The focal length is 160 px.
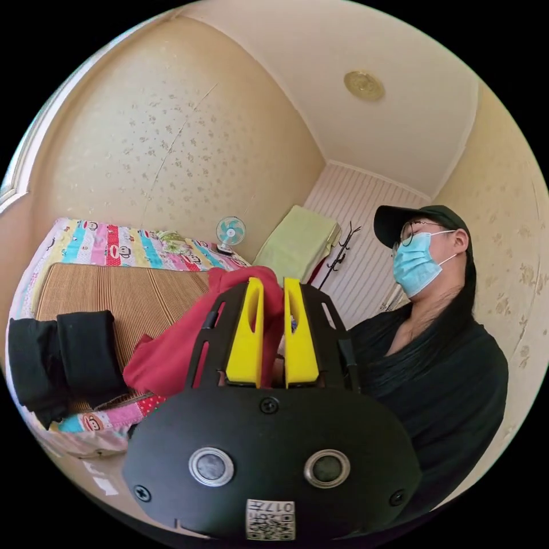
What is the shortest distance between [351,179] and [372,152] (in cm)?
73.2

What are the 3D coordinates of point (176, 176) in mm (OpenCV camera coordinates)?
(-1002, -1023, 1220)

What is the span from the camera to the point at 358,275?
99.27 inches

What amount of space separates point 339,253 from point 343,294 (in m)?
0.711

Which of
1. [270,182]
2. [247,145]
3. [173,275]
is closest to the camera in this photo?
[173,275]

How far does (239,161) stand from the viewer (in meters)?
1.593

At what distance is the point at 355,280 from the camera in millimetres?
2542

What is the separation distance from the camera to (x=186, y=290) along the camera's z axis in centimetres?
93.7

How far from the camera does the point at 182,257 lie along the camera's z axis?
1.291 metres

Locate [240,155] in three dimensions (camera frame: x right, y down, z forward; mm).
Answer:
(-439, -1462, 1538)

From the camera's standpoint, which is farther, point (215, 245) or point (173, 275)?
point (215, 245)

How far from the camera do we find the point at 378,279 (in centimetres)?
235.1

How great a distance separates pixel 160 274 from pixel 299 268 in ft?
6.502

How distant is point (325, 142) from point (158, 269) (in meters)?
2.996

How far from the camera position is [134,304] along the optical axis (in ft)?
1.937

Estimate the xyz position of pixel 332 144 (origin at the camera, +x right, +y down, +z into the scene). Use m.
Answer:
(0.923, -2.268, 2.047)

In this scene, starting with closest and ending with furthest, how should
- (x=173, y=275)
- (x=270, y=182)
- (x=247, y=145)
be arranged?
(x=173, y=275) → (x=247, y=145) → (x=270, y=182)

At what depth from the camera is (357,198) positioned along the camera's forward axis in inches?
97.45

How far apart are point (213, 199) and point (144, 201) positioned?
787 millimetres

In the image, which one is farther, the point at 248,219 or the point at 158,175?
the point at 248,219

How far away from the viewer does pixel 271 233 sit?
2799mm

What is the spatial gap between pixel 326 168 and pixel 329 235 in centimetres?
155.9
